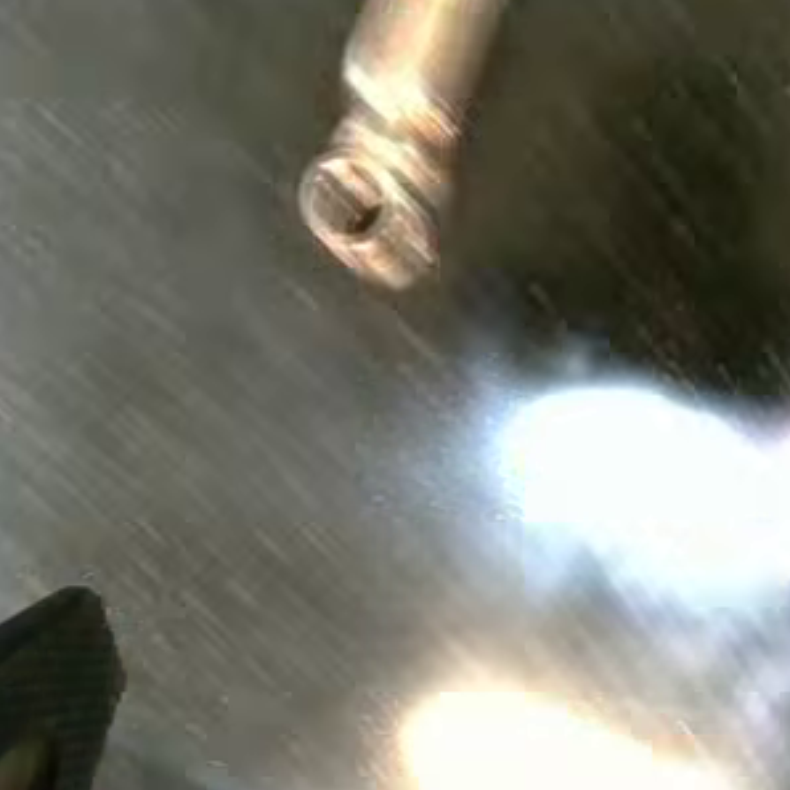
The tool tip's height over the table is 8 cm.
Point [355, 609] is 0 cm above the table.
